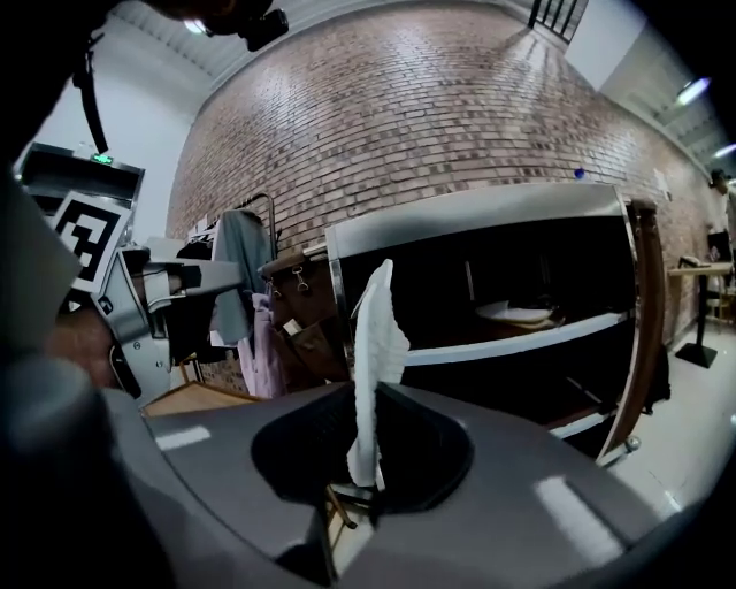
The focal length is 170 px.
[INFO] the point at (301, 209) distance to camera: 35.8 inches.
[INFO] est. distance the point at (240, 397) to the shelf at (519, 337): 31.3 inches.
